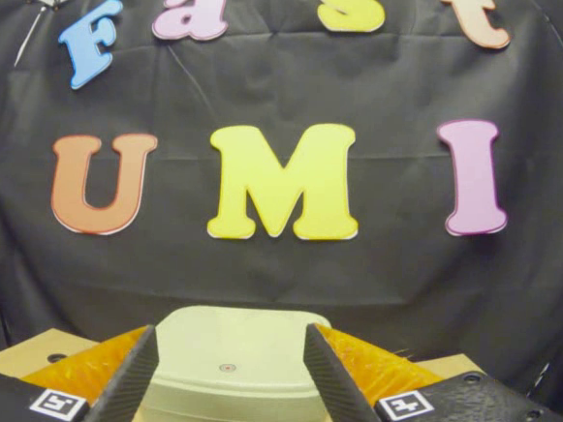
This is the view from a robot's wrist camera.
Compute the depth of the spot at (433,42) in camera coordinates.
64.1 centimeters
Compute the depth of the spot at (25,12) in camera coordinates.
60.2 centimeters
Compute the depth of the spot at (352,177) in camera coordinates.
70.6 centimeters
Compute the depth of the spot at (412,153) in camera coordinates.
67.4 centimeters
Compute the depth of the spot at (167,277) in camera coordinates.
70.9 centimeters
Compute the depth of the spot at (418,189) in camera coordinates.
67.0 centimeters
